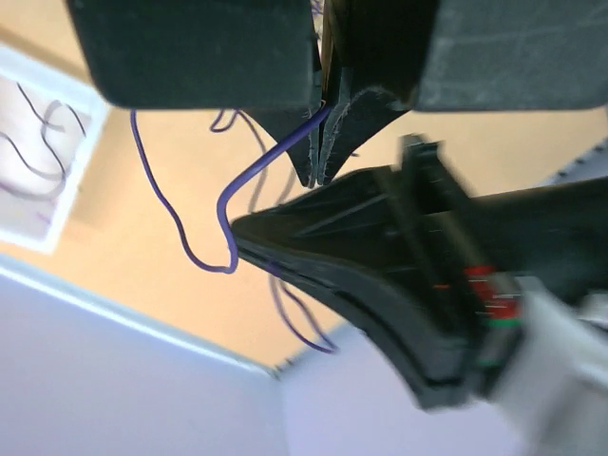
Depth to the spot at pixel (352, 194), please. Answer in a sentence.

That's 178 mm.

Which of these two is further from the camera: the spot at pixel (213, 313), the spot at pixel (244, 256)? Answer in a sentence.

It would be the spot at pixel (213, 313).

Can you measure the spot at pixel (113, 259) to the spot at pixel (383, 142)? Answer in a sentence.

It comes to 406 mm.

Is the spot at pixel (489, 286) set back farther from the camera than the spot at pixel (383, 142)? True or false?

false

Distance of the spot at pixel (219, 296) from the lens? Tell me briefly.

613 mm.

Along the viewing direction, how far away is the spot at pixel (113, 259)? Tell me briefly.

Approximately 530 mm.

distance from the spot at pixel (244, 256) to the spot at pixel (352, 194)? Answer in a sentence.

My estimate is 62 mm.

